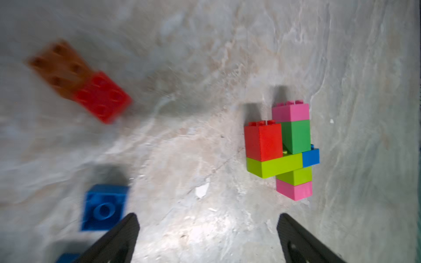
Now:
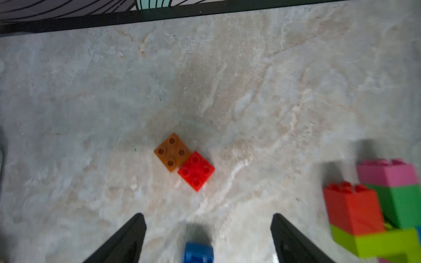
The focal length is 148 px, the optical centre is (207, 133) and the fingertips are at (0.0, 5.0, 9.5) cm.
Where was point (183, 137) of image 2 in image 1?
[84, 54]
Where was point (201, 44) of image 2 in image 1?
out of view
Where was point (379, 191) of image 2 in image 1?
[283, 124]
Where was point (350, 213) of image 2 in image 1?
[260, 143]
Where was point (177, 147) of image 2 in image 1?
[69, 61]
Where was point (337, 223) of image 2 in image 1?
[251, 154]
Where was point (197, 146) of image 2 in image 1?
[107, 70]
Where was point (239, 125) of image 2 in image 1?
[166, 52]
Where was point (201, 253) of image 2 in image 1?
[113, 192]
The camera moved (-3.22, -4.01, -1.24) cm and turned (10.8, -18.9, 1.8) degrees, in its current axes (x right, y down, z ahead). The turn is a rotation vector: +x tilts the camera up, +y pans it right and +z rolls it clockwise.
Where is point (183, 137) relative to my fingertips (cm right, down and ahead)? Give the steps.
Match in image 1: (84, 54)
Lens distortion: small, but non-square pixels can throw off triangulation
Estimated depth ≈ 19.2 cm
Right of the camera = (x - centre x) * depth / focal length = (183 - 207) * 19.2 / 148 = -3.1 cm
Down from the camera = (y - centre y) * depth / focal length = (137 - 133) * 19.2 / 148 = 0.5 cm
From the fingertips = (right, down, depth) - fingertips = (-3.1, 0.5, 19.2) - (0.0, 5.0, 9.5) = (-3.1, -4.5, 9.7) cm
Between the fingers? no
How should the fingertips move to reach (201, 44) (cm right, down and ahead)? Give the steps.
Match in image 1: out of view, so can't triangulate
Estimated depth ≈ 21.2 cm
Right of the camera ≈ -0.9 cm
Down from the camera ≈ -12.1 cm
From the fingertips = (right, down, depth) - fingertips = (-0.9, -12.1, 21.2) - (0.0, 5.0, 9.5) = (-0.9, -17.1, 11.7) cm
Between the fingers? no
